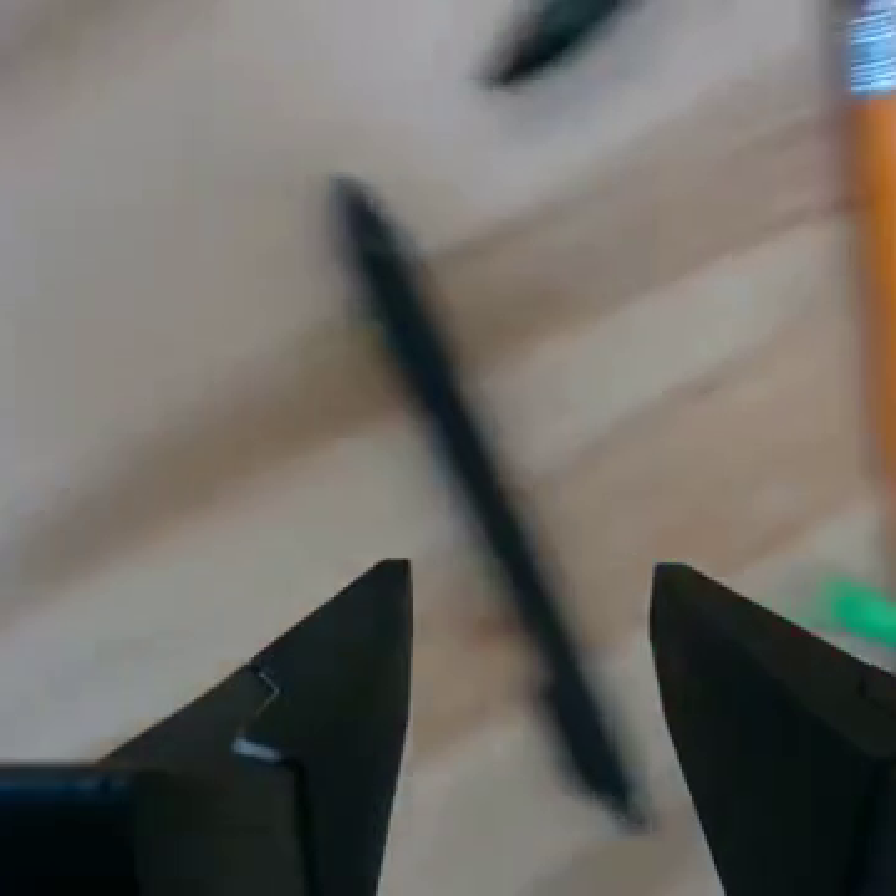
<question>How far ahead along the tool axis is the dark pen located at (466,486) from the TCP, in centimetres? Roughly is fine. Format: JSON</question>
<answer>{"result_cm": 4}</answer>
